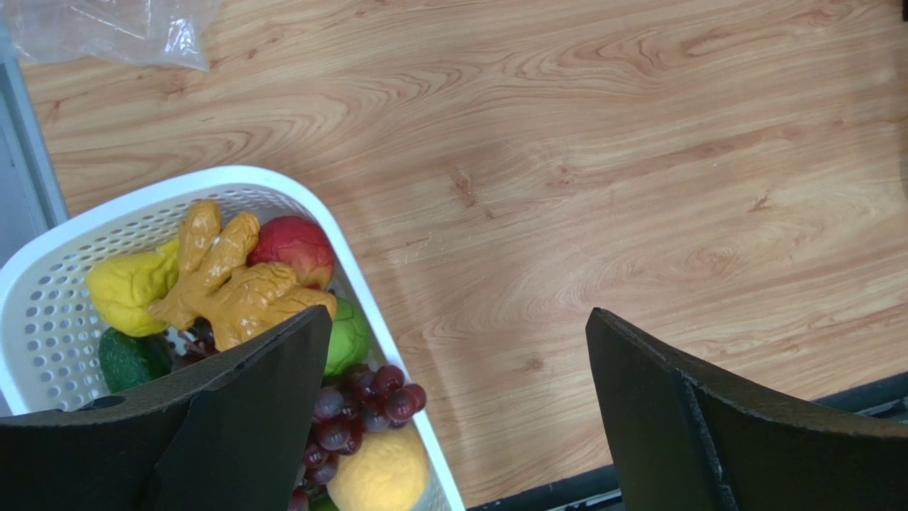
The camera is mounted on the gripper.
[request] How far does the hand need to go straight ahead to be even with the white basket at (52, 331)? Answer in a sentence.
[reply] The white basket at (52, 331) lies ahead of the gripper tips, along the gripper axis, by 8.7cm.
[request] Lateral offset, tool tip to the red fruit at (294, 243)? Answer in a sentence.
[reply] I need to move sideways to line up with the red fruit at (294, 243), and the move is 11.9cm left.
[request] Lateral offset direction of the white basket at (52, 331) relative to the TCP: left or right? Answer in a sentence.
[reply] The lateral correction needed for the white basket at (52, 331) is to the left.
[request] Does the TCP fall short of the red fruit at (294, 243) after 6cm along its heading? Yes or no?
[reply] Yes.
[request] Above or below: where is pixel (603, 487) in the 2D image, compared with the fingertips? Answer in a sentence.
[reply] In the 2D image, pixel (603, 487) is below the fingertips.
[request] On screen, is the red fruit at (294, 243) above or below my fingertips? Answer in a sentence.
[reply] The red fruit at (294, 243) appears above the fingertips in the photo.
